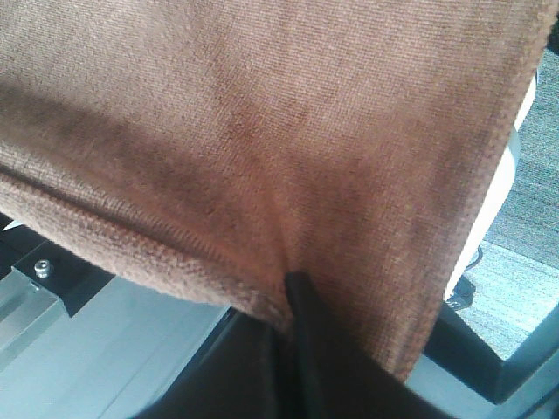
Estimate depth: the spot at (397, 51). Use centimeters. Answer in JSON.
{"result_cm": 13.4}
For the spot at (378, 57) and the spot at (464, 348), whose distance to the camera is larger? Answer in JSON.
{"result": "spot at (464, 348)"}
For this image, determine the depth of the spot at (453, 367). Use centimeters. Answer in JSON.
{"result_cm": 23.4}
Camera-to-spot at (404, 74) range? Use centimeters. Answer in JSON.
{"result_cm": 13.3}
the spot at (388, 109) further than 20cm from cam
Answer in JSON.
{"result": false}
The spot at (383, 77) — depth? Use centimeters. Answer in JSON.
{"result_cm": 13.4}
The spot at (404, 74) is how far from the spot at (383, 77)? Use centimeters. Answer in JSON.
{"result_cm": 0.6}
